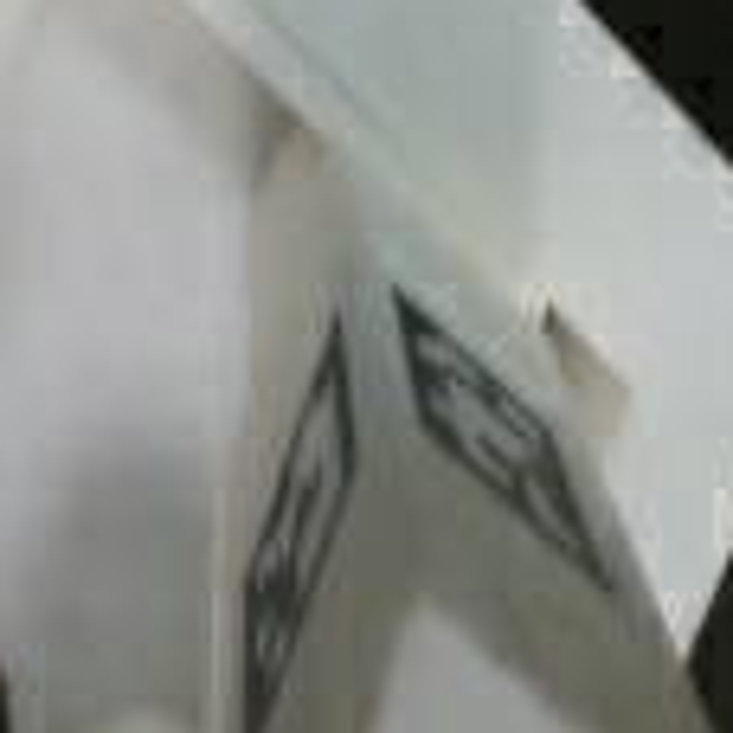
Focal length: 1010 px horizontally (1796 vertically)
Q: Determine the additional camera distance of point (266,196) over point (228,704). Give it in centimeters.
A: Approx. 4.7 centimetres.
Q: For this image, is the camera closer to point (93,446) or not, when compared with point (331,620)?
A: No.
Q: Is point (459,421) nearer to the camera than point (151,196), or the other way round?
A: Point (459,421).
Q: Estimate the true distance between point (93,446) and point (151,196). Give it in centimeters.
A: Approx. 2.5 centimetres.
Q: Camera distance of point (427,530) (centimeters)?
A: Approx. 7.5 centimetres.
